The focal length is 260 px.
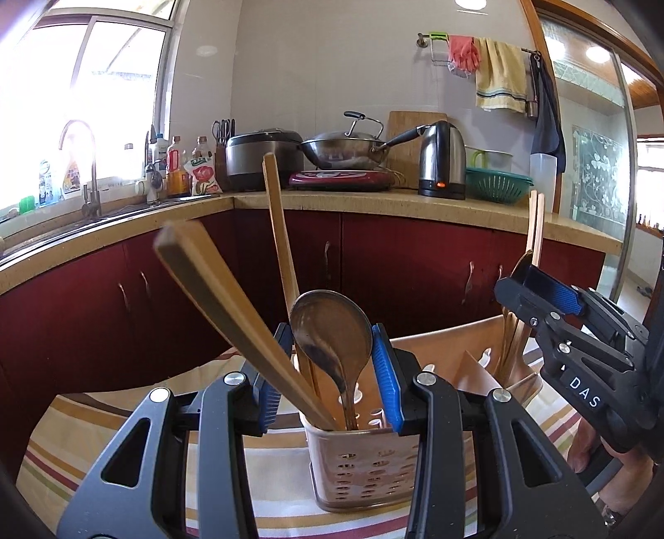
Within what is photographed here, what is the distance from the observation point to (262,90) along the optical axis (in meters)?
1.146

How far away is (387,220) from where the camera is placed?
568 mm

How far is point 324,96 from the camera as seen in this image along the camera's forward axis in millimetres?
1044

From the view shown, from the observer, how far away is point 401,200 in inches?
21.06

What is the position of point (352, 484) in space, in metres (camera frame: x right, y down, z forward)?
(0.013, 0.136, 0.117)

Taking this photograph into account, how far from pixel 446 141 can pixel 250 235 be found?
62.9cm

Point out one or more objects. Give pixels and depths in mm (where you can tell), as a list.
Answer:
- striped tablecloth (83, 448)
- sink tap (95, 186)
- tan perforated utensil holder (365, 469): 106 mm
- beige counter (374, 203): 561 mm
- steel spoon (332, 328): 115 mm

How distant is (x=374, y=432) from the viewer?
0.289ft

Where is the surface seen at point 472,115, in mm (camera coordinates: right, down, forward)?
(594, -644, 823)

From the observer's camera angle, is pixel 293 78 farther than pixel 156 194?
Yes

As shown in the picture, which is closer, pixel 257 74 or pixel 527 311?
pixel 527 311

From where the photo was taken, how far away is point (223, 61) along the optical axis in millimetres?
1069

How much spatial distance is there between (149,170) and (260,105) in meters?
0.730

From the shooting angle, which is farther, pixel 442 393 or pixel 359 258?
pixel 359 258

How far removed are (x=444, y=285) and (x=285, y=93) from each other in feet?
3.998

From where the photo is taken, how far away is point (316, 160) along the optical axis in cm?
79.8

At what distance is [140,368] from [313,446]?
0.593 metres

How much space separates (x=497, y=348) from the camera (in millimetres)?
174
